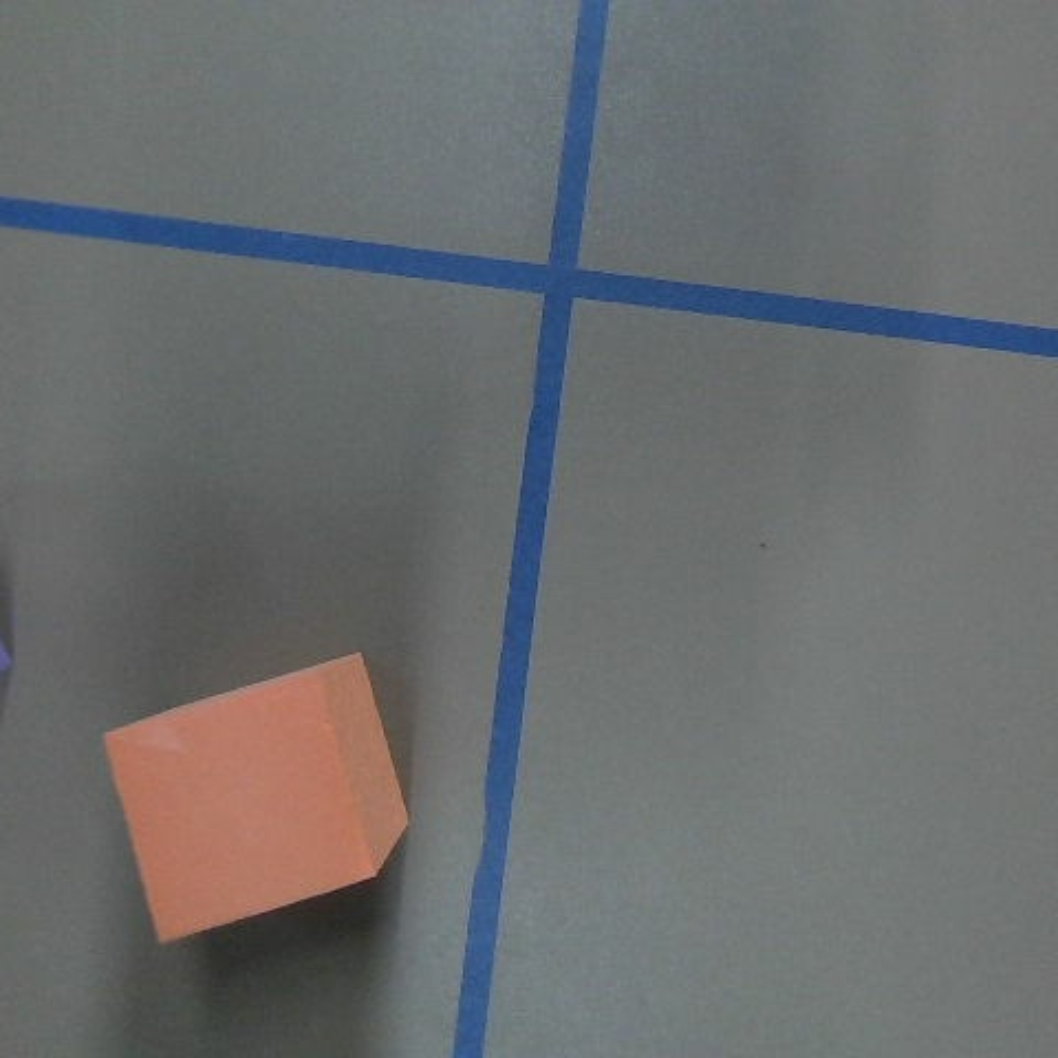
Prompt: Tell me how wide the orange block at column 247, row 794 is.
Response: approximately 79 millimetres

